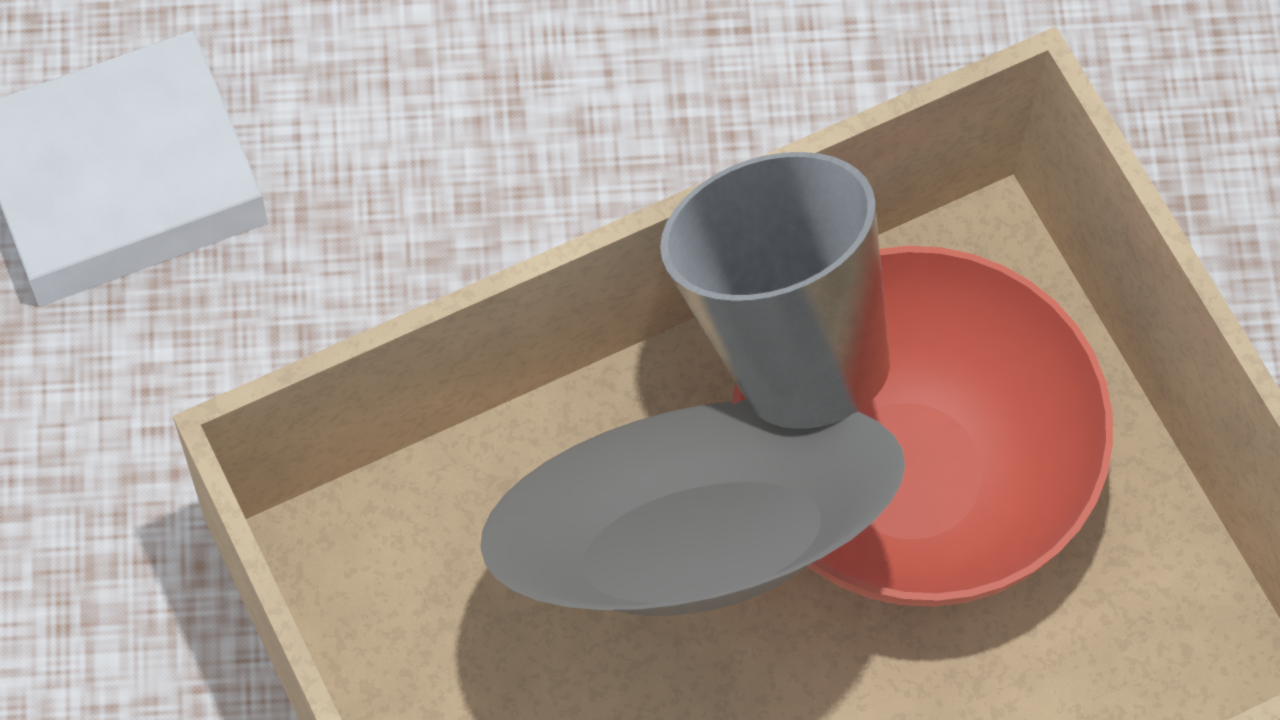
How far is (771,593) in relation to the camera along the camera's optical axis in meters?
1.379

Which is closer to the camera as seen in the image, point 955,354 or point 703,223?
point 703,223

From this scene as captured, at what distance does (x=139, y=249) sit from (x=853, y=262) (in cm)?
34.2

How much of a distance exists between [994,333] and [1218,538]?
13.0 cm

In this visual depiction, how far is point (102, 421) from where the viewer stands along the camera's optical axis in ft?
4.617

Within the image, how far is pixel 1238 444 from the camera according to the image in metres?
1.337

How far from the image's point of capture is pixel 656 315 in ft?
4.608

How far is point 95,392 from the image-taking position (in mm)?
1412

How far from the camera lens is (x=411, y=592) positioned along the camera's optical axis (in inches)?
54.17

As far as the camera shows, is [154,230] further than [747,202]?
Yes

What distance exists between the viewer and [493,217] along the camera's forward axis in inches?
57.03

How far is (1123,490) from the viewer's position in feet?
4.592

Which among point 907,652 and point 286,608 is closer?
point 286,608

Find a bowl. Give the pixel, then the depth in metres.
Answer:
[977,433], 1.404 metres

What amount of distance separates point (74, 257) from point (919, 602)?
0.396 metres

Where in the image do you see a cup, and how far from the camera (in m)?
(773, 245), 1.331 m

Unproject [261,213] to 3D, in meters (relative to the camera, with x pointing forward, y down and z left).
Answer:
(1.434, -0.065, 0.167)

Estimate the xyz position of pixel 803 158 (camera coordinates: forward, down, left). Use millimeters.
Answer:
(1304, -81, -66)

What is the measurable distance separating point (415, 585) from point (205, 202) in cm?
19.4
